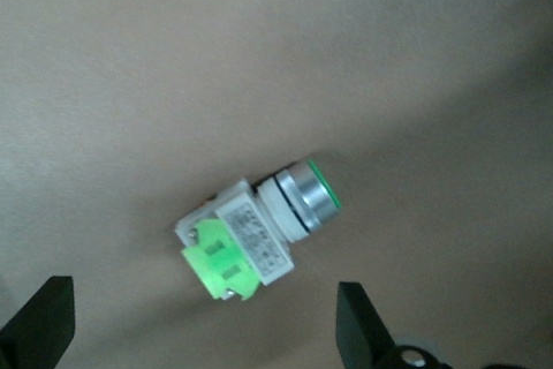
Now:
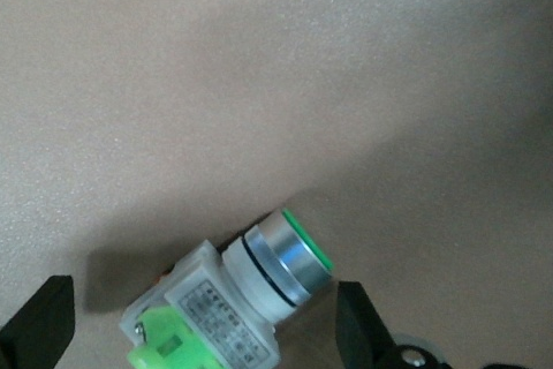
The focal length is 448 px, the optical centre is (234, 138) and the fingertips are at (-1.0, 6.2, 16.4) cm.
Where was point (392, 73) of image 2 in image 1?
[406, 65]
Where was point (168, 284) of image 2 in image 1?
[215, 205]
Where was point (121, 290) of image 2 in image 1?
[173, 209]
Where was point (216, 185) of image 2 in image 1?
[256, 136]
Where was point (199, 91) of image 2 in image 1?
[252, 61]
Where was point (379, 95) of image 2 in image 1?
[393, 81]
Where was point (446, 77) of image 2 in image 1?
[448, 73]
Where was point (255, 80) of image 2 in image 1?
[297, 57]
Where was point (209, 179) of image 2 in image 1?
[251, 131]
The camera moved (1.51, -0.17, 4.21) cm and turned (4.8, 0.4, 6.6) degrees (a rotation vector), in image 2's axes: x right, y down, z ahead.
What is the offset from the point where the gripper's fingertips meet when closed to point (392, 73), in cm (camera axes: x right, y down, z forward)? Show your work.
Same point in image 1: (406, 65)
Lens distortion: small, but the parallax is too slight for a reliable depth
Depth ~ 15.1 cm
Right of the camera = (x - centre x) * depth / focal length = (392 - 234) * 15.1 / 448 = 5.3 cm
Down from the camera = (y - centre y) * depth / focal length = (73 - 138) * 15.1 / 448 = -2.2 cm
Offset = (right, down, depth) - fingertips = (5.3, -2.2, 15.1) - (-1.0, 6.2, 16.4) = (6.3, -8.4, -1.3) cm
Would the fingertips close on that exact spot? no
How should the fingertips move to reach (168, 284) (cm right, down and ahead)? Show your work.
Same point in image 1: (215, 205)
Lens distortion: small
With the camera's turn undone = (215, 205) rotated by (-4.8, -0.4, -6.6) degrees = (222, 246)
Parallax in x = 222 - 168 = 54 px
Pixels from centre = 222 - 234 = -12 px
Depth = (focal length * move right - pixels from centre * move ahead) / parallax = (448 * 1.51 - (-12) * 4.21) / 54 = (676.48 - (-50.52)) / 54 = 727 / 54 = 13.5 cm
Right of the camera = (x - centre x) * depth / focal length = (168 - 234) * 13.5 / 448 = -2.0 cm
Down from the camera = (y - centre y) * depth / focal length = (284 - 138) * 13.5 / 448 = 4.4 cm
Offset = (right, down, depth) - fingertips = (-2.0, 4.4, 13.5) - (-1.0, 6.2, 16.4) = (-1.0, -1.8, -2.9) cm
Would the fingertips close on that exact spot? no
